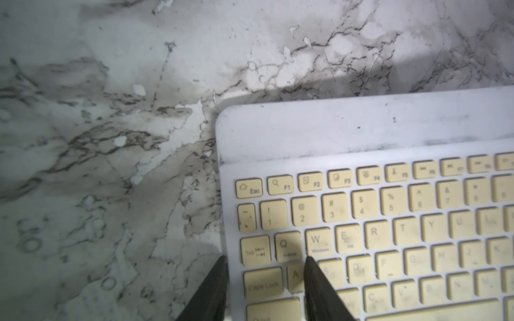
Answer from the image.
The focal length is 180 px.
* **jaw tips to the yellow keypad @ (x=368, y=174) forward along the approach axis (metres):** 0.026
* **side shift to align with the yellow keypad @ (x=368, y=174) (metres):** right by 0.059
